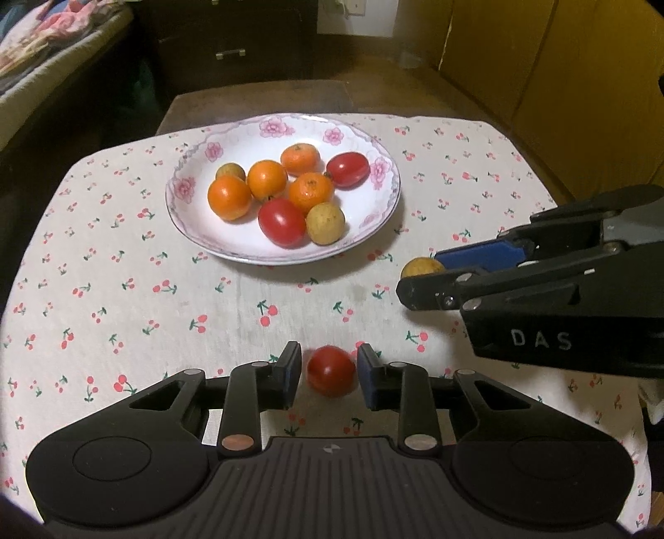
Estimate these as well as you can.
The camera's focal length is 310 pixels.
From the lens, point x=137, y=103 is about 0.687 m away.
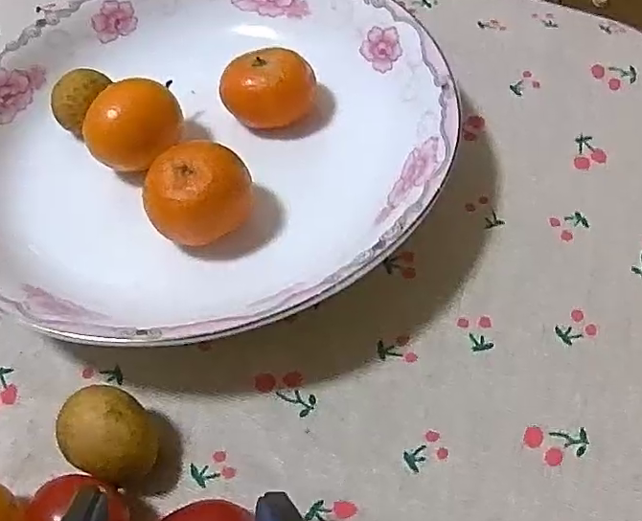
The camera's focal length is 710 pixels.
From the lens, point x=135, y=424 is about 0.186 m away.
